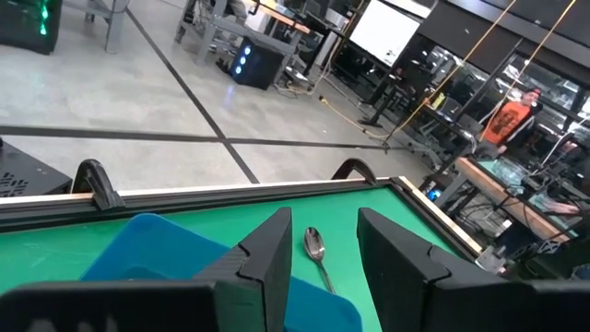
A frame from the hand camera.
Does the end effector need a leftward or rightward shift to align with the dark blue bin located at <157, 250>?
left
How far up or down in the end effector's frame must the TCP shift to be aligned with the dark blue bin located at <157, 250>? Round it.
down 12 centimetres
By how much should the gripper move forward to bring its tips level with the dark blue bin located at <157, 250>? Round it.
15 centimetres
